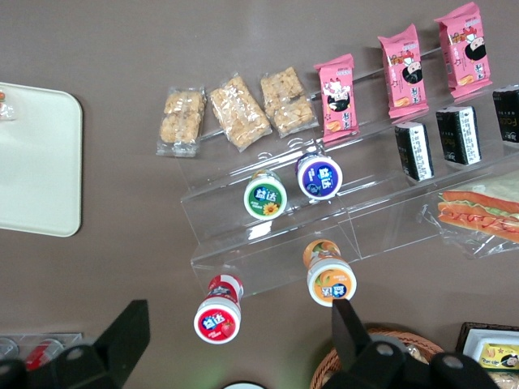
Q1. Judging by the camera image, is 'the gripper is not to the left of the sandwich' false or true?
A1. false

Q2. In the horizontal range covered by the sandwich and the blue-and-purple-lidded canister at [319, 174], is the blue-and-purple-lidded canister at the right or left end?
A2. left

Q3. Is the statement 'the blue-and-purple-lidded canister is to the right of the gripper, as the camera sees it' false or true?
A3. true

